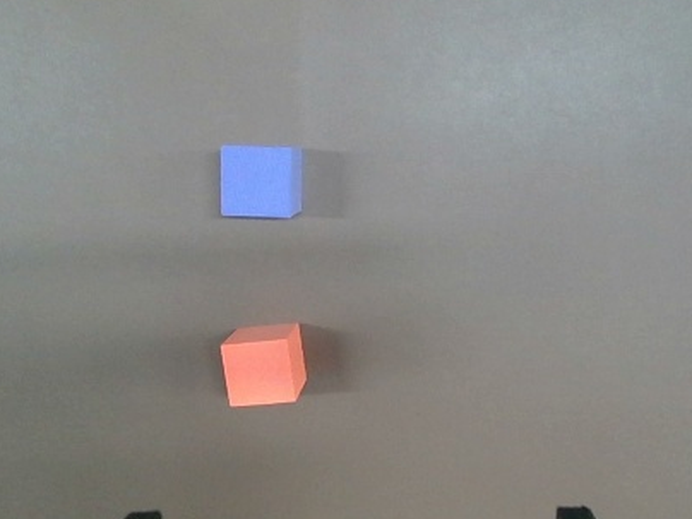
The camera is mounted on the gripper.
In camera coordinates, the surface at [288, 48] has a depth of 0.617 m.
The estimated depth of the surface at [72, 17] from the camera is 0.636 m.
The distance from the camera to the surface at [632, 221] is 0.605 m.
